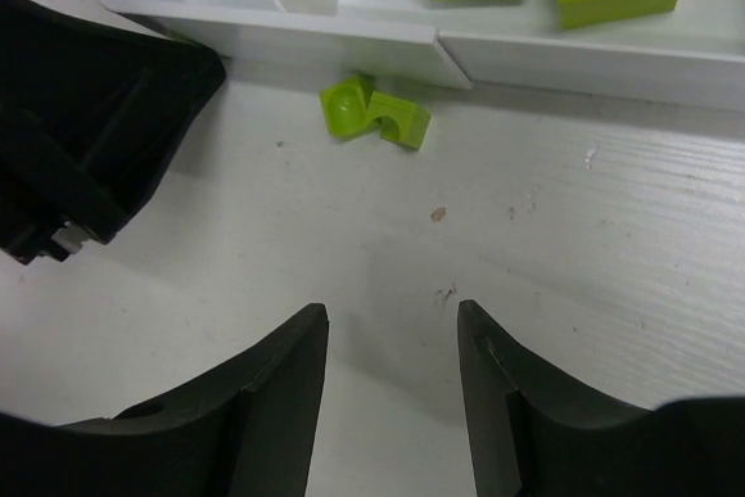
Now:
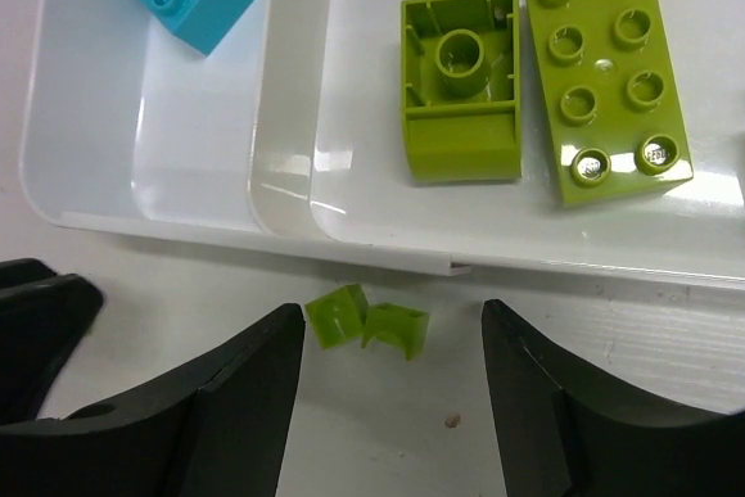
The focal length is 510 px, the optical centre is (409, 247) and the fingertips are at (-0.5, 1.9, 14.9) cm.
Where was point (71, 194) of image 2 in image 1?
out of view
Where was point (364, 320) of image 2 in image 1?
[367, 106]
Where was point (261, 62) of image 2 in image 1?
out of view
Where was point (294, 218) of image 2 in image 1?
[308, 1]
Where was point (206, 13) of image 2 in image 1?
out of view
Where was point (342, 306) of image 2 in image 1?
[352, 97]
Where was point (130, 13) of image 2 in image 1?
out of view
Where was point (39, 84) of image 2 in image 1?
out of view
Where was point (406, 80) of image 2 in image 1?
out of view
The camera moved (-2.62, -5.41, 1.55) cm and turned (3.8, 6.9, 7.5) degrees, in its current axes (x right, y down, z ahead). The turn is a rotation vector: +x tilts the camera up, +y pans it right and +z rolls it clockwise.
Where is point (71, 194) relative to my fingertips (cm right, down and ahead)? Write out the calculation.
Match in image 1: out of view, so can't triangulate
Depth by eye: about 16.1 cm
Right of the camera = (x - centre x) * depth / focal length = (71 - 409) * 16.1 / 510 = -10.7 cm
Down from the camera = (y - centre y) * depth / focal length = (194 - 247) * 16.1 / 510 = -1.7 cm
From the fingertips = (right, down, depth) - fingertips = (-10.7, -1.7, 16.1) - (-0.5, 1.9, 14.9) = (-10.2, -3.6, 1.2) cm
Between the fingers? no
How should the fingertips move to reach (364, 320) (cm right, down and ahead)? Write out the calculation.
Match in image 1: (367, 106)
Lens distortion: small
With the camera's turn undone = (367, 106) rotated by (-3.8, -6.9, -7.5) degrees = (289, 150)
Disparity in y = 150 - 320 = -170 px
Pixels from centre = 150 - 247 = -97 px
Depth = (focal length * move down - pixels from centre * move ahead) / disparity = (510 * (-5.41) - (-97) * 1.55) / (-170) = (-2759.1 - (-150.35)) / (-170) = -2608.75 / (-170) = 15.3 cm
Right of the camera = (x - centre x) * depth / focal length = (364 - 409) * 15.3 / 510 = -1.4 cm
Down from the camera = (y - centre y) * depth / focal length = (320 - 247) * 15.3 / 510 = 2.2 cm
From the fingertips = (right, down, depth) - fingertips = (-1.4, 2.2, 15.3) - (-0.5, 1.9, 14.9) = (-0.9, 0.3, 0.4) cm
Between the fingers? yes
